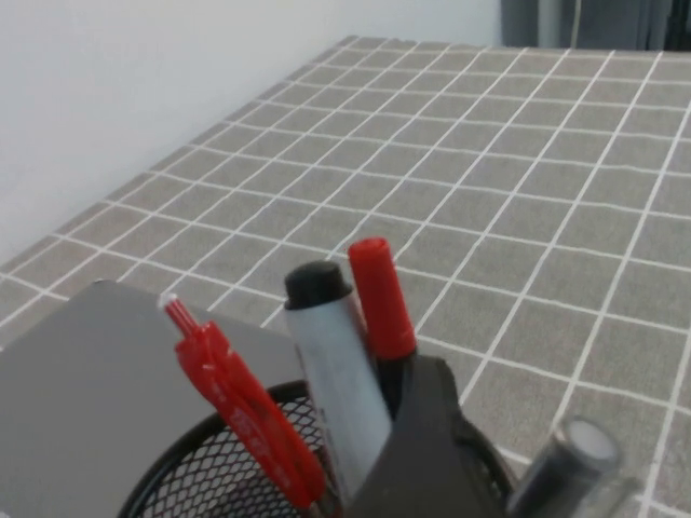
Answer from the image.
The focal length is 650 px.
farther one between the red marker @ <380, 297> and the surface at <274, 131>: the surface at <274, 131>
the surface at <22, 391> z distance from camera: 13.6 in
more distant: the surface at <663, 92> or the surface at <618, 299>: the surface at <663, 92>
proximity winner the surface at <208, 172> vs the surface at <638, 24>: the surface at <208, 172>
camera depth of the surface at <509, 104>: 20.5 in
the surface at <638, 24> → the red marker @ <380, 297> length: 53.9 in
